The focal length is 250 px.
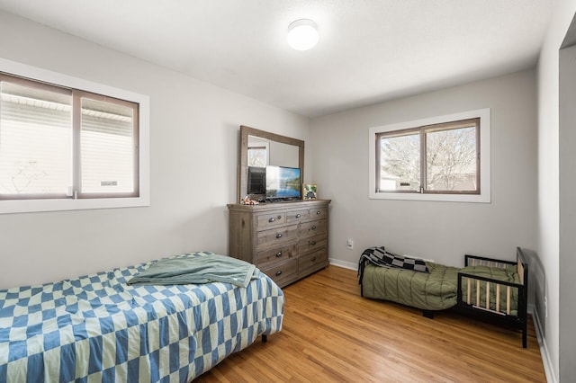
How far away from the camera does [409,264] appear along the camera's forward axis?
283 cm

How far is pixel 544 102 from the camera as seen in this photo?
6.59 feet

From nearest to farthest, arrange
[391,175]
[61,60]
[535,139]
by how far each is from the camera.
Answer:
[61,60]
[535,139]
[391,175]

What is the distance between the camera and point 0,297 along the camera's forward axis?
156 centimetres

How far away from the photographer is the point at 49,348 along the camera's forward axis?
1147mm

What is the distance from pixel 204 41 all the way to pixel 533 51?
283 centimetres

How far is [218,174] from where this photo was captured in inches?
117

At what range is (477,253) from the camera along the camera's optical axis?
279cm

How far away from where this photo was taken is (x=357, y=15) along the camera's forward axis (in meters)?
1.70

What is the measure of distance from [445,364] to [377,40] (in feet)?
8.21

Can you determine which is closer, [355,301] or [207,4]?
[207,4]

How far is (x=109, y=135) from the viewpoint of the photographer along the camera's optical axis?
2.18 m

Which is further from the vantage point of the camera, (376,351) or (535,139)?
(535,139)

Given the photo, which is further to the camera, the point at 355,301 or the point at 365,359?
the point at 355,301

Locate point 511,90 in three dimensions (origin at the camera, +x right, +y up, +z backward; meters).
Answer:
(2.32, 1.05, -2.58)

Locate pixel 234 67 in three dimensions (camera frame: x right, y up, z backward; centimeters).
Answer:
(-54, 124, -249)

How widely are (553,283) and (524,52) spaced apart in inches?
76.5

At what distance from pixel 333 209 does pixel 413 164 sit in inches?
53.0

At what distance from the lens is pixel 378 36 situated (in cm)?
194

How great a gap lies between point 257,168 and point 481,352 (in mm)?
2803

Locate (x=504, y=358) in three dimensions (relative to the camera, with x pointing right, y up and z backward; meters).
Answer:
(1.60, -1.24, -1.84)

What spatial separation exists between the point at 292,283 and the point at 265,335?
1.22 m

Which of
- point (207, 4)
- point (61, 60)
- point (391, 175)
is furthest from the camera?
point (391, 175)
